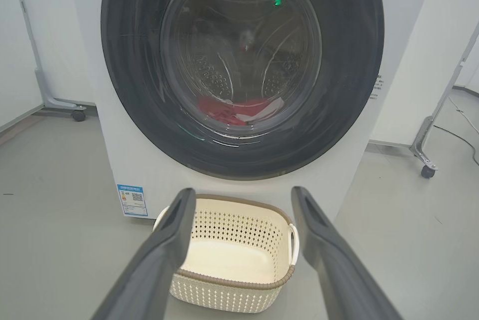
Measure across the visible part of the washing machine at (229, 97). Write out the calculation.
Real span ≈ 55.3 cm
Endpoints: (95, 97), (384, 97)
Span in the image = 384 − 95 = 289 px
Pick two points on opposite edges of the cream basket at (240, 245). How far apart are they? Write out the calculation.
Real span ≈ 23.4 cm
Endpoints: (223, 310), (253, 201)
Span in the image = √((253 − 223)² + (310 − 201)²) = 113 px
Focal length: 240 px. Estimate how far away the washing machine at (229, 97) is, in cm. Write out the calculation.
Distance from the camera = focal length × real span ÷ span in the image = 240 × 55.3 ÷ 289 = 45.9 cm
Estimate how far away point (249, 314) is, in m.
0.50
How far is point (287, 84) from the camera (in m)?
0.49
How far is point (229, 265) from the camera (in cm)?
58.2
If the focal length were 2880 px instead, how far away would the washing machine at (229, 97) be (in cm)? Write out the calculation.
Distance from the camera = focal length × real span ÷ span in the image = 2880 × 55.3 ÷ 289 = 551.1 cm
